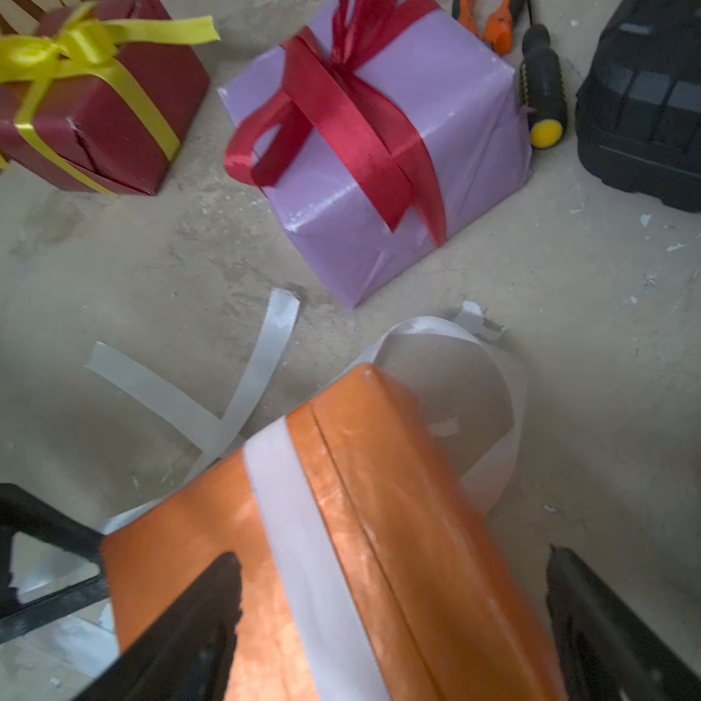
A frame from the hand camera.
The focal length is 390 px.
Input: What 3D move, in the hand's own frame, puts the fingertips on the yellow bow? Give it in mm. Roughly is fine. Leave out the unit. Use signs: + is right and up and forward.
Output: -286, 141, 311
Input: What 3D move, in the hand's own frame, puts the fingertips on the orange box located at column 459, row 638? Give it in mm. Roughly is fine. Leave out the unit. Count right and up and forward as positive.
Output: 19, -36, 7
